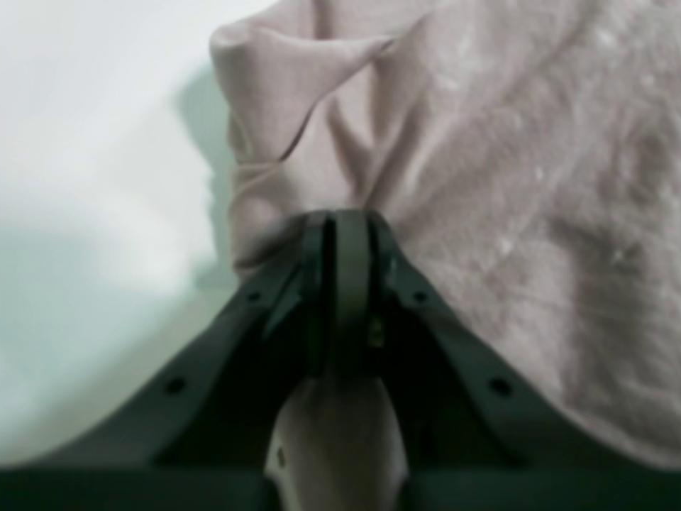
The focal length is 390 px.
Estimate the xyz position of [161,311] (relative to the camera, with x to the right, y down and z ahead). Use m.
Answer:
(-0.059, 0.019, 0.127)

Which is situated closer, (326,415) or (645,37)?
(326,415)

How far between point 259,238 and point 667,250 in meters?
0.138

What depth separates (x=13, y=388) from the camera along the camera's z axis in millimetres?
121

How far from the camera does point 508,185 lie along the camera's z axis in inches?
5.04

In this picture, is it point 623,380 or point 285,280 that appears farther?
point 623,380

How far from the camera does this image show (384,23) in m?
0.140

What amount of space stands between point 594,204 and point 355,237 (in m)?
0.091

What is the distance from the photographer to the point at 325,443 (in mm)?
106

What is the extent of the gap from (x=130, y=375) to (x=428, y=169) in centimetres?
11.7

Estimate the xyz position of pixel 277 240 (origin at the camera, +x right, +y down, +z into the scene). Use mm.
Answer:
(-19, -4, 118)

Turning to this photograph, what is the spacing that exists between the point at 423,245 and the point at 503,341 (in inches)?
1.54

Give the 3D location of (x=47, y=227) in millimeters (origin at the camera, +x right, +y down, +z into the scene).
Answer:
(-98, -9, 129)

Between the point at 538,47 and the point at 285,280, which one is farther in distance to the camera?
the point at 538,47

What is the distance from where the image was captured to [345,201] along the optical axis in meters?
0.124

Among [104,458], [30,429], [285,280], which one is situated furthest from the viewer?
[30,429]

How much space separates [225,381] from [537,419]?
50 mm

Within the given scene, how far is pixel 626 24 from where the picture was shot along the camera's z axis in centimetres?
14.5

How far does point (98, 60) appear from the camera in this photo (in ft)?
0.460

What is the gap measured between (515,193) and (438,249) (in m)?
0.034

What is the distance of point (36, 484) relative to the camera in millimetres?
39

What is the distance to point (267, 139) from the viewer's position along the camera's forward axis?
120 mm

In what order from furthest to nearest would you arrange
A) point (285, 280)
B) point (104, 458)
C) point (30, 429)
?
point (30, 429), point (285, 280), point (104, 458)
